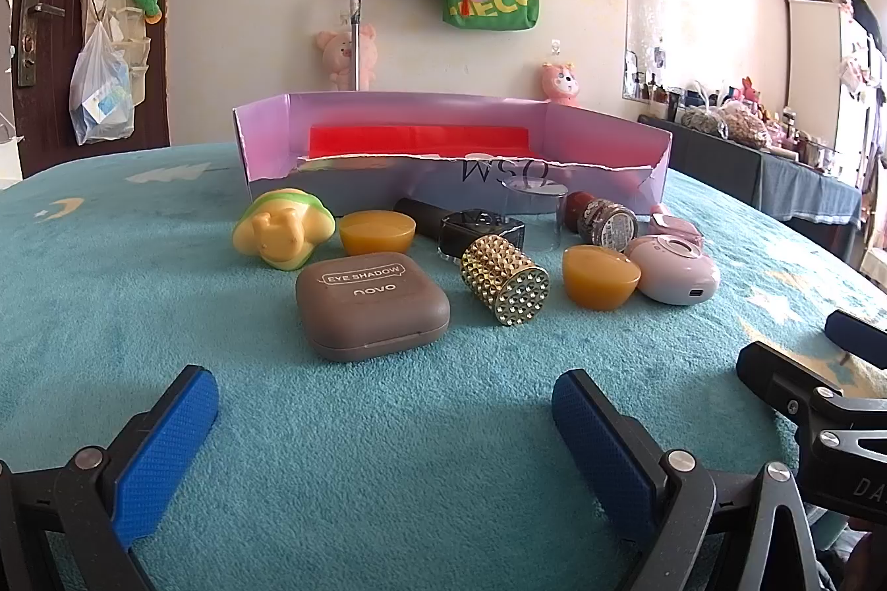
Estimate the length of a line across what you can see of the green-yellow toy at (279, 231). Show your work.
Physical size ≈ 3.7 cm
Edge pixels: (257, 254), (314, 196)
Size in the image = √((314 - 257)² + (254 - 196)²) = 81 px
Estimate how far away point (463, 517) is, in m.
0.08
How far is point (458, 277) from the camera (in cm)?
17.9
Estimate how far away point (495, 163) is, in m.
0.23
